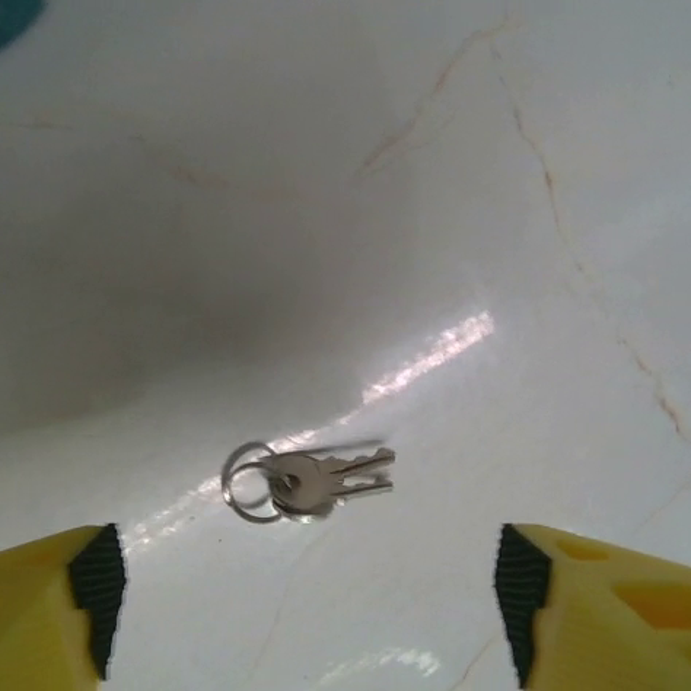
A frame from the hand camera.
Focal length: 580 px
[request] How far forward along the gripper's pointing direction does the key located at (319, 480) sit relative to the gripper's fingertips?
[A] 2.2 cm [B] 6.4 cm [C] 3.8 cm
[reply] C
